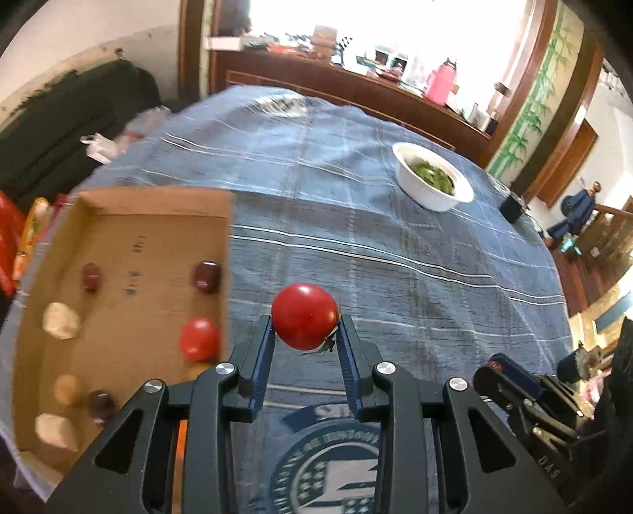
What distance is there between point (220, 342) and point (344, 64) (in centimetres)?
92.3

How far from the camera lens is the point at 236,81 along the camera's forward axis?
0.833 metres

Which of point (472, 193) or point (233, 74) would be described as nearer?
point (472, 193)

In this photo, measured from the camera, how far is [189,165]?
30.3cm

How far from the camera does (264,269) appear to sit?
232 mm

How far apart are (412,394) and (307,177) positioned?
1.007ft

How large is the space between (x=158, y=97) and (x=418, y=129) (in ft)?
3.929

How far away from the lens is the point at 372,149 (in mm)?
419

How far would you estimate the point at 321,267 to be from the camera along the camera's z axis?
246mm

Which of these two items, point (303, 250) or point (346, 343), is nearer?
point (346, 343)

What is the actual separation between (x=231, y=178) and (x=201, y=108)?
24.1cm

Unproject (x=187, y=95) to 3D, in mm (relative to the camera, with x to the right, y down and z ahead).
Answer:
(-665, -931, 1036)

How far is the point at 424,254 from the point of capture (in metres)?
0.282

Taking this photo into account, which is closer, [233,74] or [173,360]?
[173,360]

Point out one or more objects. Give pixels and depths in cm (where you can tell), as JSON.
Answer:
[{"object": "dark sofa", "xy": [71, 131]}, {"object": "red tomato", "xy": [305, 315], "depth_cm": 10.7}, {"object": "cardboard tray", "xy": [158, 206], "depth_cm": 23.3}]

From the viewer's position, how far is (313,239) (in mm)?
264

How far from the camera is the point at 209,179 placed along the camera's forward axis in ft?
0.959

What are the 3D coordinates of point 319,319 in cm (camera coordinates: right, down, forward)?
(0.7, 2.7, 10.8)
